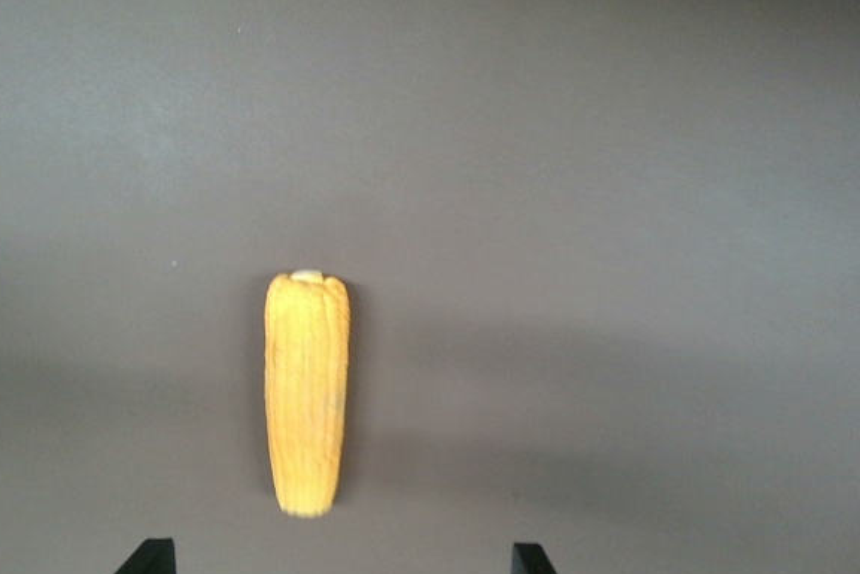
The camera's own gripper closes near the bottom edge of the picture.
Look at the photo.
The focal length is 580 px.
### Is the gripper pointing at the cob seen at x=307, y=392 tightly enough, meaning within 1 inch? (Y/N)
N.

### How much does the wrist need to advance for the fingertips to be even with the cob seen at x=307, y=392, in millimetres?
186 millimetres along the approach axis.

